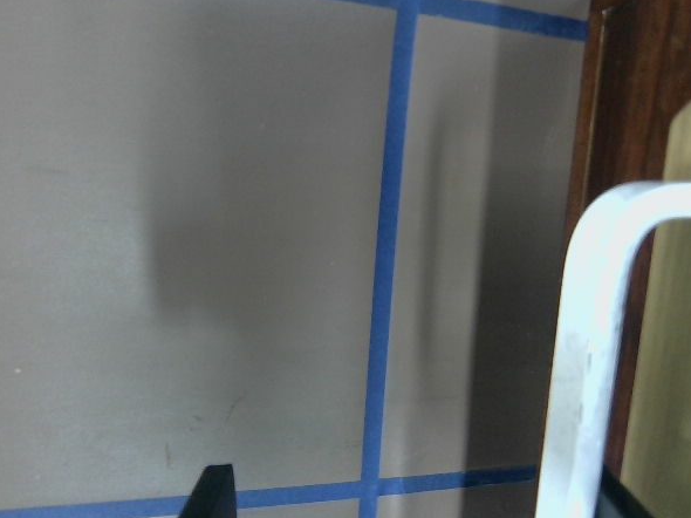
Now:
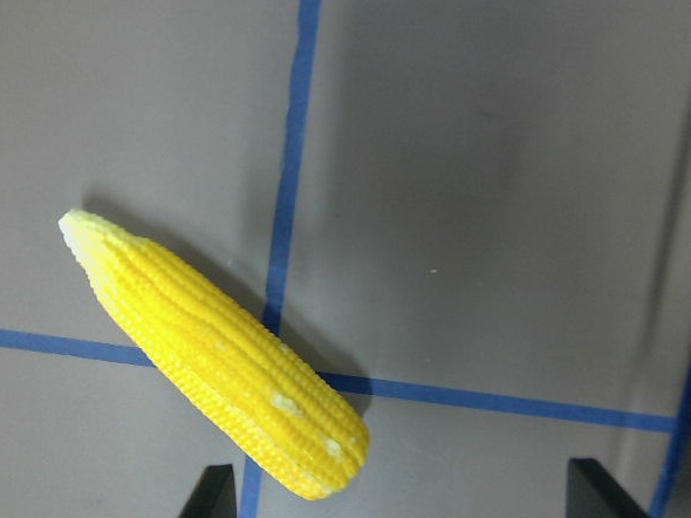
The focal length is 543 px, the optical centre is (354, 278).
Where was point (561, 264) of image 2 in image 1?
[186, 338]
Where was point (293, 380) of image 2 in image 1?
out of view
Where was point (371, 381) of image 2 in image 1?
out of view
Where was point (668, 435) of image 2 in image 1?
[356, 500]
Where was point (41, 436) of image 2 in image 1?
out of view
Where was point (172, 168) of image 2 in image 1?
out of view
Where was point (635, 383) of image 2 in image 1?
[305, 454]
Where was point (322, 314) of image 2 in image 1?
out of view
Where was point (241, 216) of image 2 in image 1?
out of view
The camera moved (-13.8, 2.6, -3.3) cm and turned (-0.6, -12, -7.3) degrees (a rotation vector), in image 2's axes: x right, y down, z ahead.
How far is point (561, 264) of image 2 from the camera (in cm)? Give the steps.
Same point in image 1: (186, 338)
Lens distortion: small
Corrected for the turn = (186, 338) rotated by (0.6, 12, 7.3) degrees = (299, 316)
Shift in x = 299 - 561 = -262 px
Pixels from centre = 299 - 354 = -55 px
Depth = (focal length × move right - pixels from centre × move ahead) / shift = (543 × (-13.8) - (-55) × (-3.3)) / (-262) = (-7493.4 - 181.5) / (-262) = -7674.9 / (-262) = 29.3 cm
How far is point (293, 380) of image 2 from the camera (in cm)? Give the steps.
Same point in image 1: out of view, so can't triangulate
Estimated depth ≈ 26.6 cm
